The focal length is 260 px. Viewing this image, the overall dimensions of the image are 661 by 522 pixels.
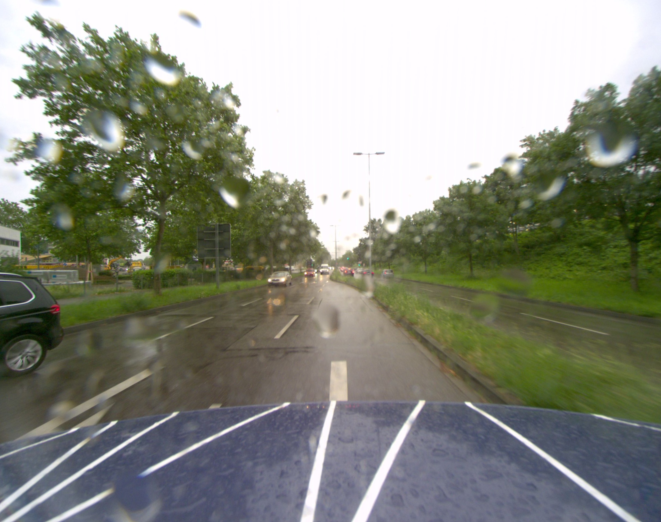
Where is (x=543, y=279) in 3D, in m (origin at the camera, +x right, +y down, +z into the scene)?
(16.37, 1.48, 19.89)

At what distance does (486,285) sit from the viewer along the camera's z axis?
18.8m

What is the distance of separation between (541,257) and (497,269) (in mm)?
4256

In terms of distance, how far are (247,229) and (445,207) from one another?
23788 millimetres

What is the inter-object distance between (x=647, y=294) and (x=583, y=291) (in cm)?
274

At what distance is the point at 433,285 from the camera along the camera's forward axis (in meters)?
25.6

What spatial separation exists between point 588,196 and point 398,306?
11.1m

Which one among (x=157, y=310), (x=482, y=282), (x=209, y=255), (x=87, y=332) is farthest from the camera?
(x=482, y=282)

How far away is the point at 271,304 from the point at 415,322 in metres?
8.18

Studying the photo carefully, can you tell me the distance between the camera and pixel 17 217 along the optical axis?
2638 inches

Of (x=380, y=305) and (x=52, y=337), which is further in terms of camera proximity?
(x=380, y=305)

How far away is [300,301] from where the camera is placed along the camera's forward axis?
13.5m

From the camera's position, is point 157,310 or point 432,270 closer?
point 157,310

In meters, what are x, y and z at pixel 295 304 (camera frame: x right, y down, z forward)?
(-1.69, 2.13, 12.62)

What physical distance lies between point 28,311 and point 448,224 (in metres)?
27.7

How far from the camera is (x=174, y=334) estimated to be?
7.23 m

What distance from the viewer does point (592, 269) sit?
19.2m

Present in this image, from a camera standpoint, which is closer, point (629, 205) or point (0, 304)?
point (0, 304)

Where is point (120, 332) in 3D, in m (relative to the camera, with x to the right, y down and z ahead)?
(-6.10, 2.08, 7.63)

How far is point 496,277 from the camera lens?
26.4 m

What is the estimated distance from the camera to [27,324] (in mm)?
4282

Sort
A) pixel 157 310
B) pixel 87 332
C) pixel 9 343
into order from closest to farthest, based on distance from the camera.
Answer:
1. pixel 9 343
2. pixel 87 332
3. pixel 157 310

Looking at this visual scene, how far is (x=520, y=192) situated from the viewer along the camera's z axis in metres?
28.7
